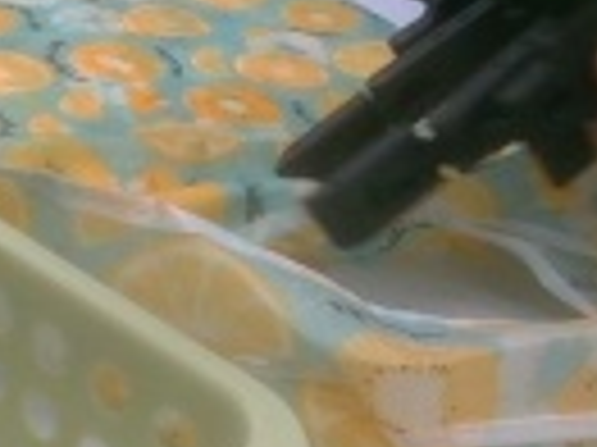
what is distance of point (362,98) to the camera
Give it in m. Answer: 0.343
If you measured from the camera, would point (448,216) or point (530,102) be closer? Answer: point (530,102)
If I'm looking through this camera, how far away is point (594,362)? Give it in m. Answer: 0.290
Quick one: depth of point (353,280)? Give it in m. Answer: 0.344
